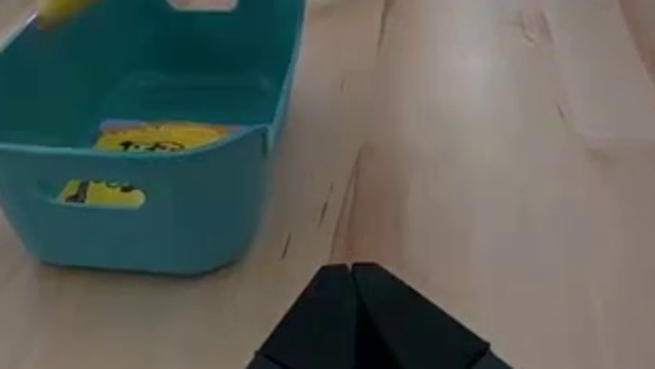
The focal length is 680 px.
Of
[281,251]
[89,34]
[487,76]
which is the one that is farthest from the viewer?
[487,76]

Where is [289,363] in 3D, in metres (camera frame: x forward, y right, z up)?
(0.072, -0.004, -0.019)

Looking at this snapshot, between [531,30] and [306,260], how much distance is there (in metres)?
0.218

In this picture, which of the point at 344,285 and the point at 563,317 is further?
the point at 563,317

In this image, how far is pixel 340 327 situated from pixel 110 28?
0.265 m

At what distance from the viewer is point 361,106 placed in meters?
0.322

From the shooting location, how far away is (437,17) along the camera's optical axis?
0.399 m

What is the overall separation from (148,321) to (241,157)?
0.064m

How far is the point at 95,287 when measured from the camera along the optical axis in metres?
0.229

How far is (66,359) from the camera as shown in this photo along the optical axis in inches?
8.11

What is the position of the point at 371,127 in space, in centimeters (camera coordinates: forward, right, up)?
(30.9, 1.9, 2.5)

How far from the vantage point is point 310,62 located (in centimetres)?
35.6

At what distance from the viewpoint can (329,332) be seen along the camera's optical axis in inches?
3.18

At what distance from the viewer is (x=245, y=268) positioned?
0.780ft

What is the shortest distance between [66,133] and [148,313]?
0.319 ft

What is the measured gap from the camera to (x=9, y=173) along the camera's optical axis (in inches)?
7.95

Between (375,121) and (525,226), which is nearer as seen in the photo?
(525,226)

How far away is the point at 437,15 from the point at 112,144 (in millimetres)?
207

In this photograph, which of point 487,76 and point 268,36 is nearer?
point 268,36

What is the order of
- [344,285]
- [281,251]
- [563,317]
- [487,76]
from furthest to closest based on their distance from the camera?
[487,76] → [281,251] → [563,317] → [344,285]

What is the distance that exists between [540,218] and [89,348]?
16.6cm

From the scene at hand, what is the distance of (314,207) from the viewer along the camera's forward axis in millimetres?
264

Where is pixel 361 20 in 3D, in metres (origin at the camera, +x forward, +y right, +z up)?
(0.398, 0.019, 0.095)
